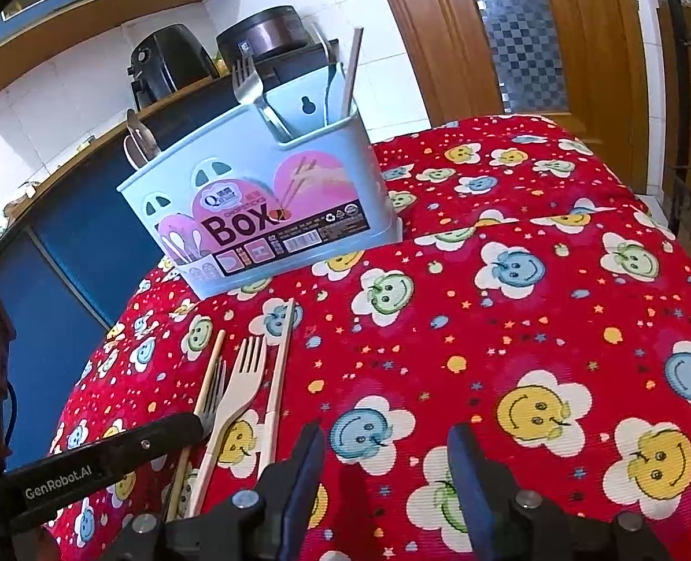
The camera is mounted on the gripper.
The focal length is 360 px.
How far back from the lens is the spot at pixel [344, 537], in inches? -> 4.3 inches.
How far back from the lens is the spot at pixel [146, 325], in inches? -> 13.9 inches.
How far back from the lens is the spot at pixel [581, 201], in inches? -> 8.6 inches.
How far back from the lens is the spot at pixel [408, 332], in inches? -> 7.1 inches.
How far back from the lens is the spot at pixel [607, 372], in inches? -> 4.4 inches.
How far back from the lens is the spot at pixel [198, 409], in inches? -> 7.7 inches.
